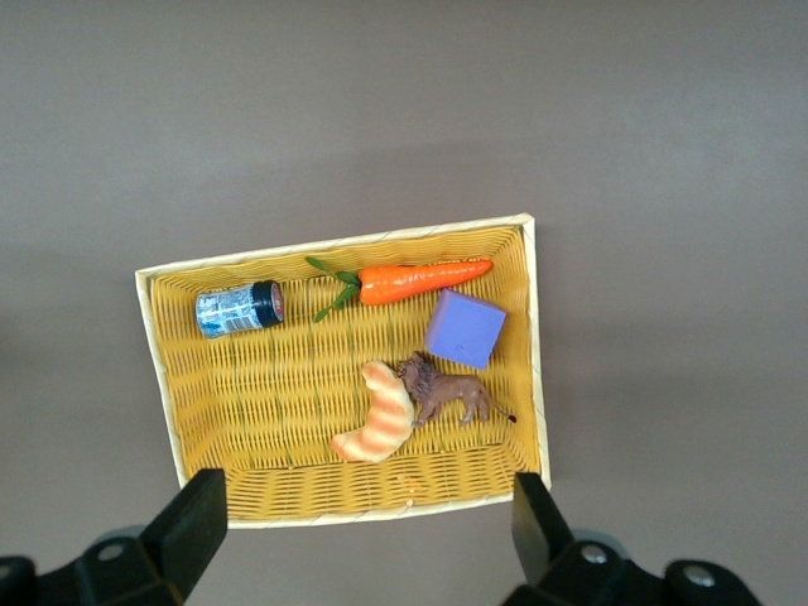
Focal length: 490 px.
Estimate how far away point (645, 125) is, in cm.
51.3
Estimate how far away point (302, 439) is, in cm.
56.2
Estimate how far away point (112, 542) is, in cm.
10.8
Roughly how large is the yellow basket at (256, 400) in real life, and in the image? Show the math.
True size ≈ 38.4 cm
Edges: (164, 407), (538, 354)
Apparent size = √((538 - 164)² + (407 - 354)²) = 378 px
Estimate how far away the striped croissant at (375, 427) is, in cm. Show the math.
True size ≈ 9.9 cm
Edges: (362, 459), (396, 377)
Apparent size = √((396 - 362)² + (459 - 377)²) = 89 px
Depth = focal length × true size / apparent size = 490 × 9.9 / 89 = 54.5 cm
